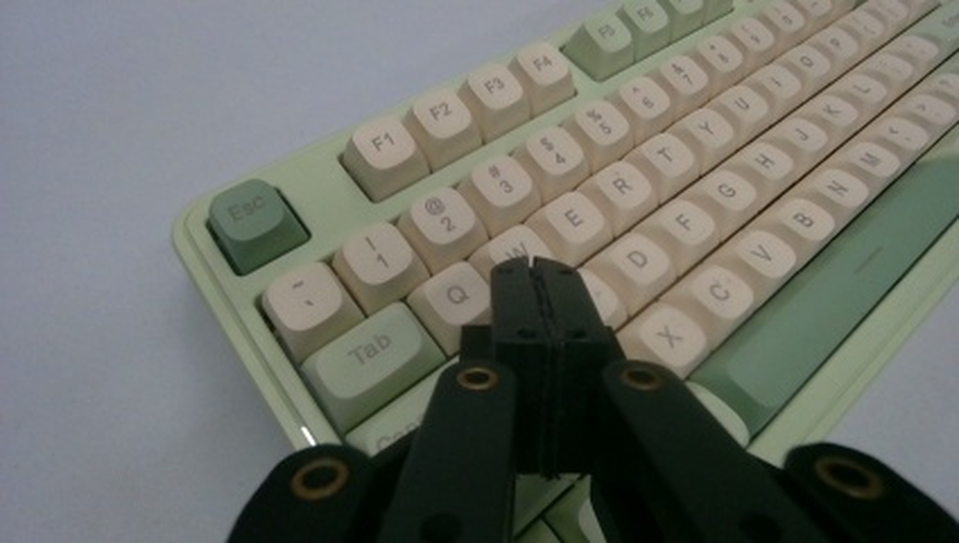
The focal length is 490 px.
For my lab report, what is the width of the green Esc key @ [258, 229] in centimeters? Say it as you would aloud.
Answer:
two centimetres
